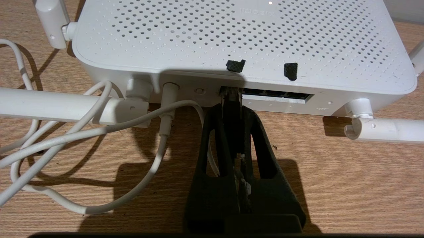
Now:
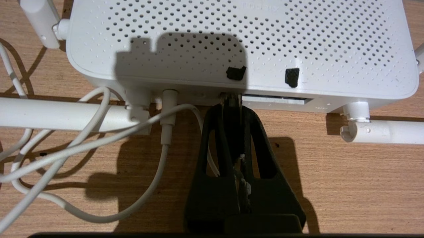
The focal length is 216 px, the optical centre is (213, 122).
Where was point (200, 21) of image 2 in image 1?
[201, 22]
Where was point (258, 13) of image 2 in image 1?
[255, 17]
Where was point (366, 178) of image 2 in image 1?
[370, 181]
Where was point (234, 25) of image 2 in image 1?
[233, 26]
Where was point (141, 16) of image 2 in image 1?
[145, 16]
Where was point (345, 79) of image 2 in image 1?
[341, 76]
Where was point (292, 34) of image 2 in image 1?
[289, 34]
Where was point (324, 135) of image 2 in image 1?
[321, 139]
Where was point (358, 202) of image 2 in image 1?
[364, 206]
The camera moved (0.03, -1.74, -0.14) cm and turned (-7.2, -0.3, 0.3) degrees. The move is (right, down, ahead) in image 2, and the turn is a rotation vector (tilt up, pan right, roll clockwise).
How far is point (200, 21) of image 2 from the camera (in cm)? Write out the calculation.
Match in image 1: (201, 22)
Lens distortion: small
Without the rotation = (201, 22) rotated by (7.2, 0.3, -0.3) degrees = (201, -13)
Shift in y = -13 - 21 = -34 px
Pixels from centre = -13 - 122 = -135 px
Depth = (focal length * move down - pixels from centre * move ahead) / shift = (216 * (-1.74) - (-135) * (-0.14)) / (-34) = (-375.84 - 18.9) / (-34) = -394.74 / (-34) = 11.6 cm
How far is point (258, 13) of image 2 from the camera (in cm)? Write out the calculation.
Match in image 1: (255, 17)
Lens distortion: small
Without the rotation = (255, 17) rotated by (7.2, 0.3, -0.3) degrees = (259, -19)
Shift in y = -19 - 13 = -32 px
Pixels from centre = -19 - 122 = -141 px
Depth = (focal length * move down - pixels from centre * move ahead) / shift = (216 * (-1.74) - (-141) * (-0.14)) / (-32) = (-375.84 - 19.74) / (-32) = -395.58 / (-32) = 12.4 cm
